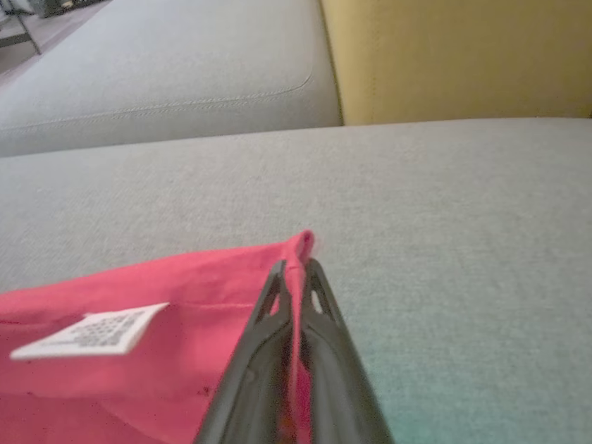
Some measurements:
measured depth of the surface at [366, 56] (cm) = 41
the surface at [498, 13] range from camera (cm) = 34
true distance the surface at [306, 10] to the surface at [115, 51] (cm) = 36
lens-to-surface at [344, 180] distance (cm) = 25
